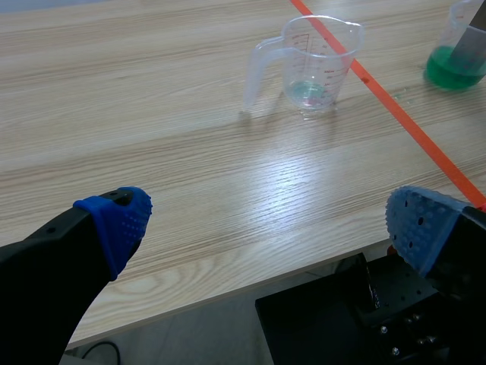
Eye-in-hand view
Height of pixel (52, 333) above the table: 7.3 inches
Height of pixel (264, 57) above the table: 2.8 inches
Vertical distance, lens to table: 10.5 inches
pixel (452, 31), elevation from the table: 2.8 inches
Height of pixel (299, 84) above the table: 1.5 inches
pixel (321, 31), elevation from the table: 2.8 inches
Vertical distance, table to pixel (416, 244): 7.0 inches
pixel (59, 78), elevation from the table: 0.0 inches
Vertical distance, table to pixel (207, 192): 0.0 inches
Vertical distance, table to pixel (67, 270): 7.5 inches
